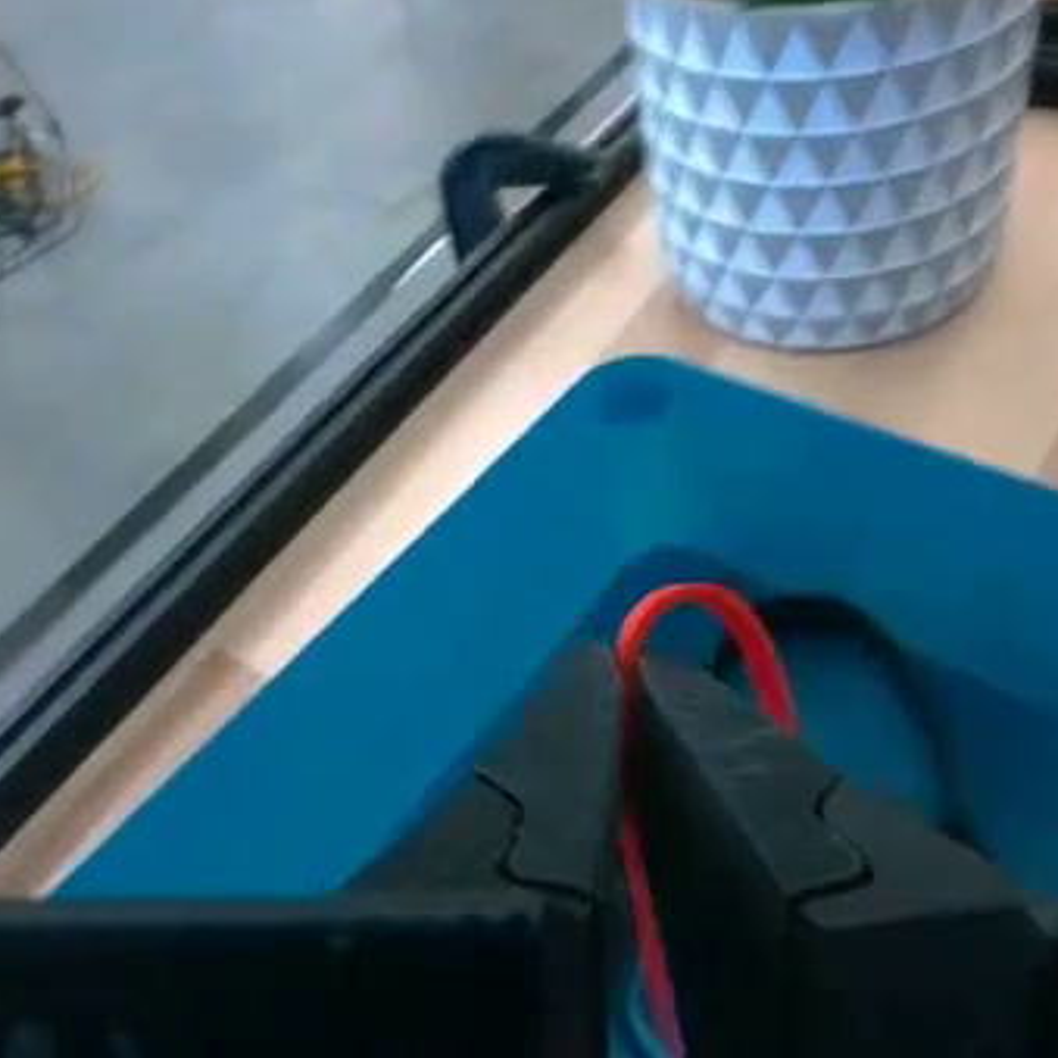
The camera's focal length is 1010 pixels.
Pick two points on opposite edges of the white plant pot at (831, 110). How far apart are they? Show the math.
Real size ≈ 12.1 cm
Edges: (647, 168), (1014, 137)
Size in pixels = √((1014 - 647)² + (168 - 137)²) = 368 px
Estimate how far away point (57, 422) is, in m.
2.003
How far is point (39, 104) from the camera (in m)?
3.151
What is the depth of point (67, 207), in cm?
268.7
